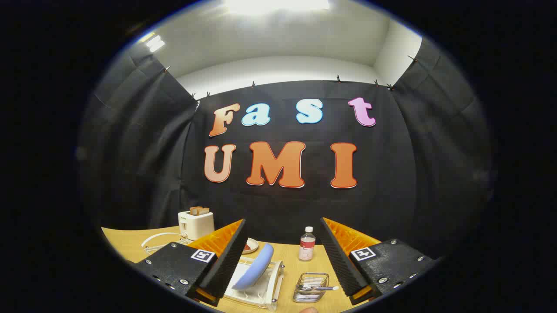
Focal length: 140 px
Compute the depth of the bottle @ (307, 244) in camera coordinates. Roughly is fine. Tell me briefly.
Looks like 43 centimeters.
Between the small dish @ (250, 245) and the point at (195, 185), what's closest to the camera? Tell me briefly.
The small dish @ (250, 245) sits closer.
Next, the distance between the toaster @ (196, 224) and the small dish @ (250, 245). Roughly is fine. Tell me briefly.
That's roughly 29 centimeters.
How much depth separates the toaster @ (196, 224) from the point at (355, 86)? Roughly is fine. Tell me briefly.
Roughly 35 centimeters farther from the camera.
